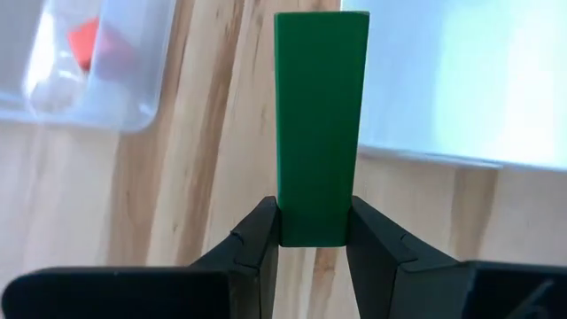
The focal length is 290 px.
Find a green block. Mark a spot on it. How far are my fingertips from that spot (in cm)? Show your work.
Where the fingertips would meet: at (312, 212), depth ≈ 11.0 cm
Green block: at (322, 38), depth ≈ 7.7 cm
Ahead = object depth − fingertip depth = 7.7 − 11.0 = -3.3 cm
Right of the fingertips ≈ 0.0 cm
Down from the fingertips ≈ -5.2 cm
Straight-line distance = √(ahead² + right² + down²) = √((-3.3)² + 0.0² + (-5.2)²) = 6.2 cm
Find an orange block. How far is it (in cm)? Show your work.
Pixel: (81, 36)
Opposite edges: (68, 39), (94, 45)
Apparent span = √((94 − 68)² + (45 − 39)²) = 27 px
True span ≈ 1.9 cm
Depth = focal length × true span ÷ apparent span = 290 × 1.9 ÷ 27 = 20.4 cm
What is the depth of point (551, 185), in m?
0.205
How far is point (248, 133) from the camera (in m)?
0.232
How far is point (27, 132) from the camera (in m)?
0.252
